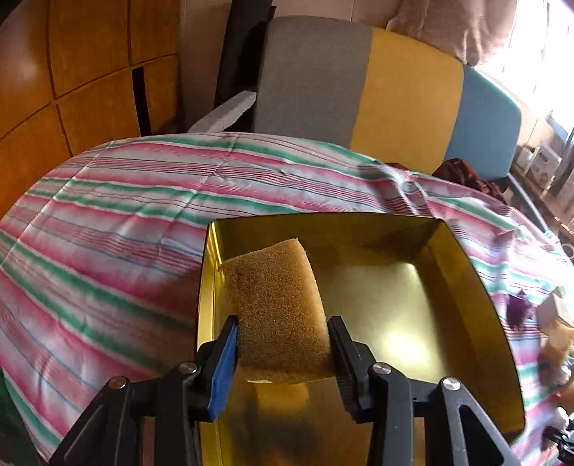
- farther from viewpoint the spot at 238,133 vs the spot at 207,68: The spot at 207,68
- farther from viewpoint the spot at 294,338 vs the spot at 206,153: The spot at 206,153
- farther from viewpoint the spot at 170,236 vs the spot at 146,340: The spot at 170,236
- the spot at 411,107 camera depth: 701 mm
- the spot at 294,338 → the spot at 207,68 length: 1274 mm
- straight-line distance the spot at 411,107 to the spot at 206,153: 726 mm
